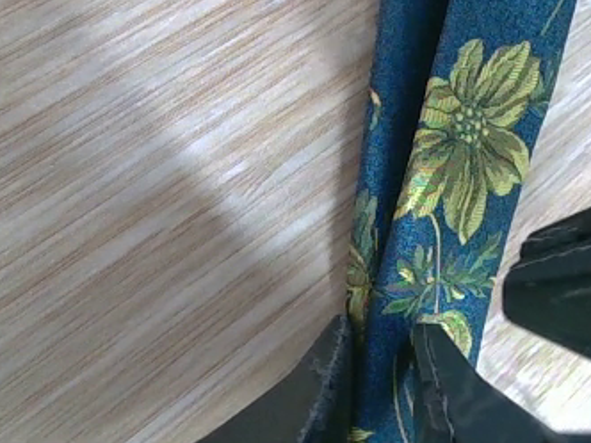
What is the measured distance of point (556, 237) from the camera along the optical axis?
0.410 ft

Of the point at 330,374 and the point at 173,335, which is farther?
the point at 173,335

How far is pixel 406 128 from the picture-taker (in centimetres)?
14.3

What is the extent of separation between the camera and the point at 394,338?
140 mm

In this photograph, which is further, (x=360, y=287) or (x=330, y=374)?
(x=360, y=287)

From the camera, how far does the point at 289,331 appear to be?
148mm

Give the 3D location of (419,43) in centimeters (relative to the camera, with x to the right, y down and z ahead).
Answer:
(2.6, -3.7, 14.3)

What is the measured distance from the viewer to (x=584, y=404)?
0.181 m

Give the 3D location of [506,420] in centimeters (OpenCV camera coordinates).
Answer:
(2.7, 2.5, 8.5)

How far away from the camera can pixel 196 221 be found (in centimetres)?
13.9

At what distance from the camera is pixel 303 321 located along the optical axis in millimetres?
149

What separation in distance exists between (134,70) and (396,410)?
0.276ft

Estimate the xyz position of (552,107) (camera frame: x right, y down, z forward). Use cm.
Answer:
(6.4, -2.9, 16.8)

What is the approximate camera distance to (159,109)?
134 mm

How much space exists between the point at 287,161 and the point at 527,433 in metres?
0.080

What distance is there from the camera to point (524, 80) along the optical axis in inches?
5.66

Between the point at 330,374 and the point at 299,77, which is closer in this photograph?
the point at 330,374

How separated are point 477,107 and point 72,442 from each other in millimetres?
101

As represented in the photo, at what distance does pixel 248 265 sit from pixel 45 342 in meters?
0.039

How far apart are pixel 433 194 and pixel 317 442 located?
68 mm

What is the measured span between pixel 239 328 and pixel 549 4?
0.308ft
